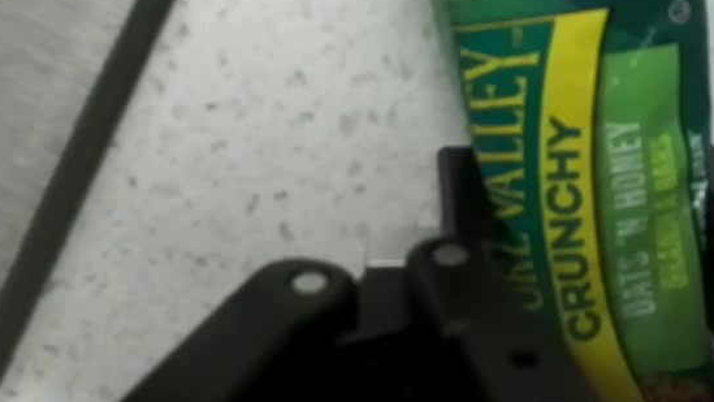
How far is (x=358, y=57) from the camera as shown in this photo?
0.17m

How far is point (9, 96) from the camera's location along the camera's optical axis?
0.17m

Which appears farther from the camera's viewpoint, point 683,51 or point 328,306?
point 683,51

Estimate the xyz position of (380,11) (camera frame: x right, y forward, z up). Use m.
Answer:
(0.004, 0.165, 0.033)

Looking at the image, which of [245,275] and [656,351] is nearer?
[656,351]

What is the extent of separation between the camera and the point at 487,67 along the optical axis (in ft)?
0.47

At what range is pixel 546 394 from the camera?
0.09m

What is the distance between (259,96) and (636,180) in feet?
0.22

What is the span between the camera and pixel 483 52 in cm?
14.1

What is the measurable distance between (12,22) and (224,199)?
49 mm

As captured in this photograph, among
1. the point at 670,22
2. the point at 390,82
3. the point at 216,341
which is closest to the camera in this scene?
the point at 216,341

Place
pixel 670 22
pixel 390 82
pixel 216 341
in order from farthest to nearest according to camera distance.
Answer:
pixel 390 82, pixel 670 22, pixel 216 341

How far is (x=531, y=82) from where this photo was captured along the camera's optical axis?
0.14 metres

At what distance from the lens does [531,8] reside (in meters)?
0.14

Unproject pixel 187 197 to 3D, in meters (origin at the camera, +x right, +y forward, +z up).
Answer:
(-0.031, 0.178, 0.001)

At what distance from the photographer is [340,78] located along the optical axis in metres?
0.17

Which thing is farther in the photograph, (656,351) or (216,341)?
(656,351)

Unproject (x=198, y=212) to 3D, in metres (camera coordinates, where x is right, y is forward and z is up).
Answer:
(-0.029, 0.178, -0.002)

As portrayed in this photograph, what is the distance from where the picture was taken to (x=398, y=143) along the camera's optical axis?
0.17m

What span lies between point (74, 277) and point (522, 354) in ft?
0.36

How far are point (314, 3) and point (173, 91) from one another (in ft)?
0.10
